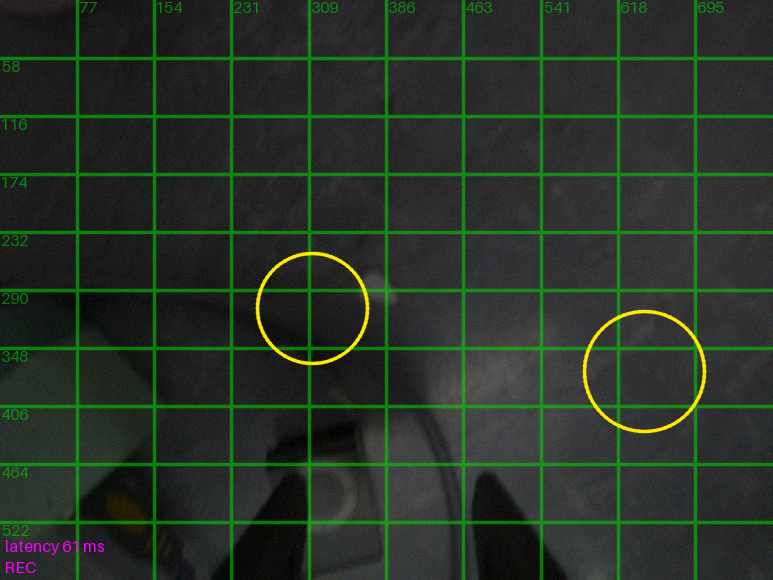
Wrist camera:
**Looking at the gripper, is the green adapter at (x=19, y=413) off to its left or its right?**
left

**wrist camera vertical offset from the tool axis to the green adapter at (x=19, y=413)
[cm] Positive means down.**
-2.1

